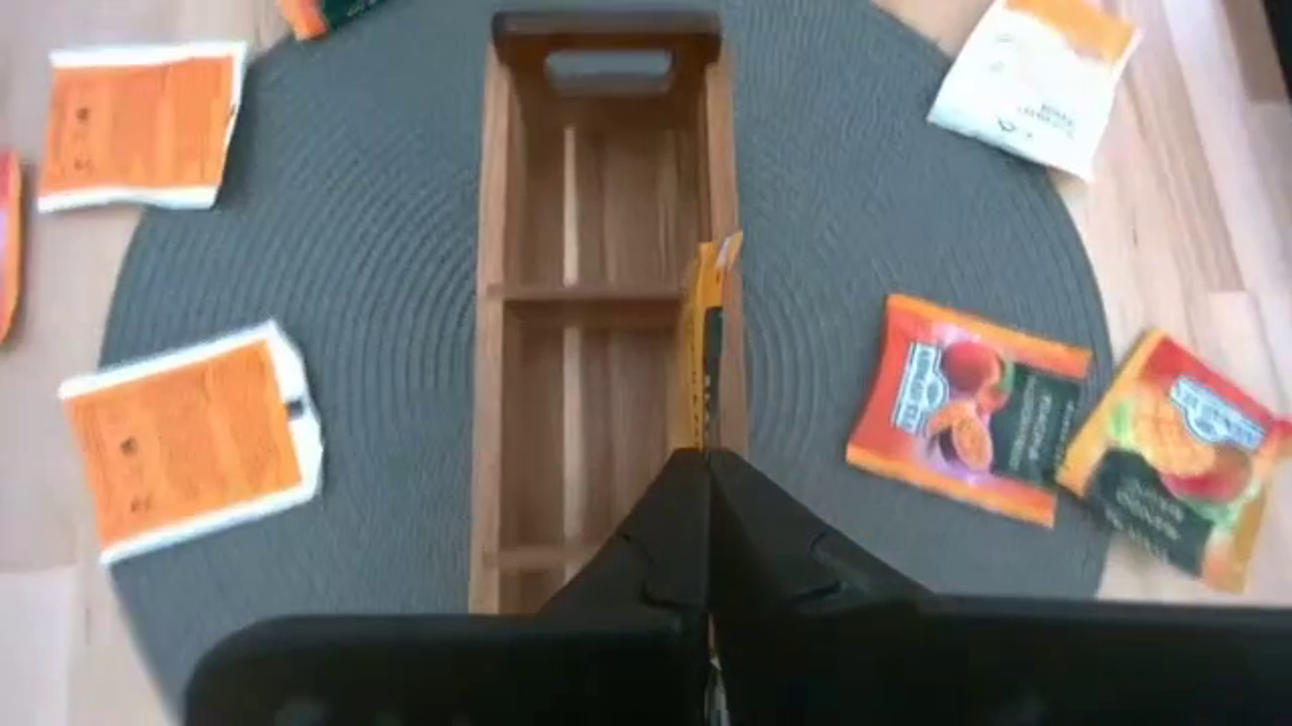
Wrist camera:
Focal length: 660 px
Q: How wide is the orange tea sachet located at (965, 424) where the fingers would close on it?
A: About 7.4 cm across.
Q: depth of the orange tea sachet located at (965, 424)
A: Roughly 23.5 cm.
